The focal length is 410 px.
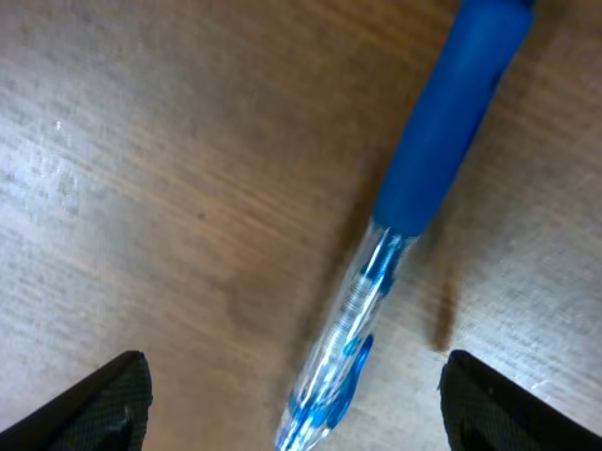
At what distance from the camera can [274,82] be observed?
8.2 cm

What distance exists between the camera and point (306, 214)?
9.4 cm

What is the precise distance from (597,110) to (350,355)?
0.234ft

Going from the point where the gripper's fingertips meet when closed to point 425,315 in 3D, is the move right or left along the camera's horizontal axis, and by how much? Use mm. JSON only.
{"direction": "right", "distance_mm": 32}

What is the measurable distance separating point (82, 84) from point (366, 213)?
69 millimetres

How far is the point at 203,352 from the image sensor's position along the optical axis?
120 mm

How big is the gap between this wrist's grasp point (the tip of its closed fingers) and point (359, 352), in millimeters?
16

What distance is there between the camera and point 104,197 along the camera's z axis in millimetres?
102

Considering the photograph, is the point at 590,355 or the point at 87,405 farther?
the point at 590,355

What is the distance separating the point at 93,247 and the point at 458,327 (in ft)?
0.319

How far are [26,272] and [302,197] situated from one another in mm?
87

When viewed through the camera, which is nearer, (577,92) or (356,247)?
(577,92)

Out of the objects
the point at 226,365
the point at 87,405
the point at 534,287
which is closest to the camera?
the point at 87,405

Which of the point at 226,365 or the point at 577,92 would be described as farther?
the point at 226,365

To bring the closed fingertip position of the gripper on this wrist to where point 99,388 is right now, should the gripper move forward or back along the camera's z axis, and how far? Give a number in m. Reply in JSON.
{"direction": "back", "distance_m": 0.022}

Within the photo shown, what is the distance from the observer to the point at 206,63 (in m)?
0.083

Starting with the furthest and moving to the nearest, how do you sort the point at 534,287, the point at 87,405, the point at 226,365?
the point at 226,365
the point at 534,287
the point at 87,405

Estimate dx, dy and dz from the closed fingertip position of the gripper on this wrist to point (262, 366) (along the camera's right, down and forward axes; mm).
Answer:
(-10, 7, 23)

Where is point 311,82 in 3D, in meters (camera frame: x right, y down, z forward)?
(0.002, -0.028, 0.081)

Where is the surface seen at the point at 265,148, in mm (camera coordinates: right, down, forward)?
(-8, -17, 88)

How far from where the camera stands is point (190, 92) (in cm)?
8.6

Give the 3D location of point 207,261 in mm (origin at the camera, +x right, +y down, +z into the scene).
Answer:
(-24, 9, 105)

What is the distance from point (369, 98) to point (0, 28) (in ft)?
0.264

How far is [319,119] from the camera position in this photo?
8.4cm

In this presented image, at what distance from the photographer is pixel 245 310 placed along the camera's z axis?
109mm

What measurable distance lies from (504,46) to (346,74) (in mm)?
28

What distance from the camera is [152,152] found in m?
0.094
